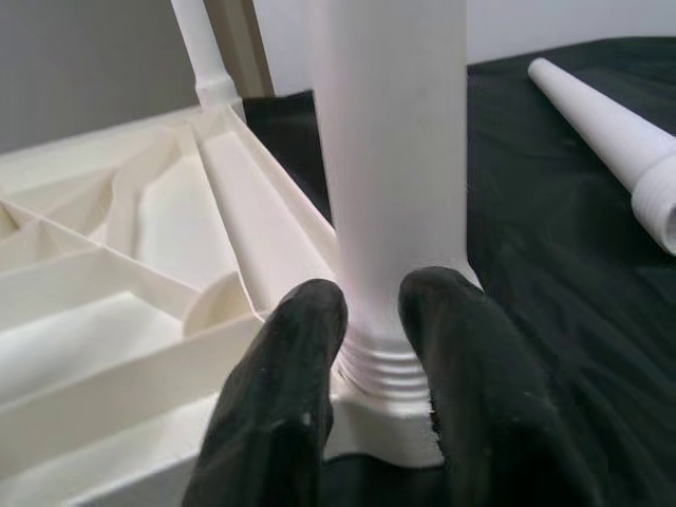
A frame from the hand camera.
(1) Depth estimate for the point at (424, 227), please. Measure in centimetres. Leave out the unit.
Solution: 10.8
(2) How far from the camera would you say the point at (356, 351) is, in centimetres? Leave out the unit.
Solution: 12.3
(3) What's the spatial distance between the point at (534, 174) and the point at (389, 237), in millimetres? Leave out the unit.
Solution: 253
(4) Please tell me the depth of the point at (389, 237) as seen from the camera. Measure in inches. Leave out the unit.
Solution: 4.3
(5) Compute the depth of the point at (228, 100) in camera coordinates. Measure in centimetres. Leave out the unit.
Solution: 47.8
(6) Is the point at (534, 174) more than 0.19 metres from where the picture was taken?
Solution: yes
